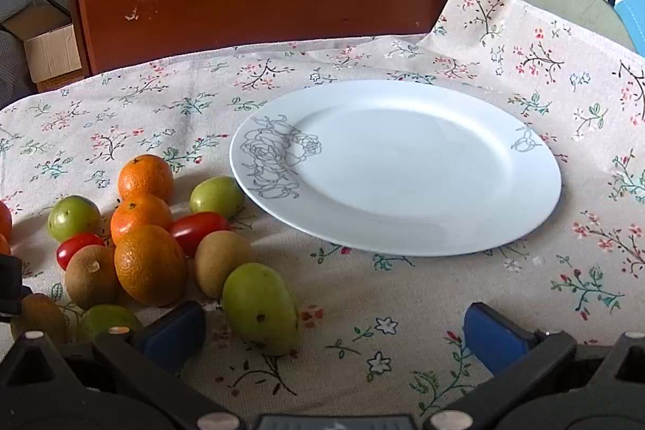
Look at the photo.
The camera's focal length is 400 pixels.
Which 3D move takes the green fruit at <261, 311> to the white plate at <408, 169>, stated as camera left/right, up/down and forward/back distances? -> 70 mm right / 60 mm up / 99 mm forward.
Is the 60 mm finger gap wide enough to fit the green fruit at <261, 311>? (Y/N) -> Y.
